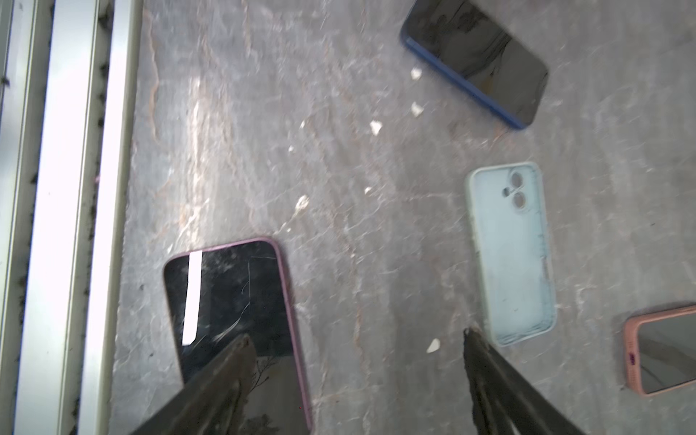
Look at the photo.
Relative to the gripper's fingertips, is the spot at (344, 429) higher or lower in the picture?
The spot at (344, 429) is lower in the picture.
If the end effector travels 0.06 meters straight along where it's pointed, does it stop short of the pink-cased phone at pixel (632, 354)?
yes
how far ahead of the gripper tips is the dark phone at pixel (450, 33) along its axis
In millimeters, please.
About 195 millimeters.
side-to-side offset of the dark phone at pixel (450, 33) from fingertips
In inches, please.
That's 3.3 inches to the right.
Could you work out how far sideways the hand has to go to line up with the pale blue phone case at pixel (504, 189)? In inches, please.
5.5 inches to the right, more or less.
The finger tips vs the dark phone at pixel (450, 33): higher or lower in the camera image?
In the camera image, the finger tips appear lower than the dark phone at pixel (450, 33).
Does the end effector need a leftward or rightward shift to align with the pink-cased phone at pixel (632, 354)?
Confirmed: right.
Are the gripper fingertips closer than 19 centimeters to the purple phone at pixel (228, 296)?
yes
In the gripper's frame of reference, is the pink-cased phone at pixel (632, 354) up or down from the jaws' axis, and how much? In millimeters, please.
The gripper should go 158 millimeters down.
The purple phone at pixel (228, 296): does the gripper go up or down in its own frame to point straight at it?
Go down.
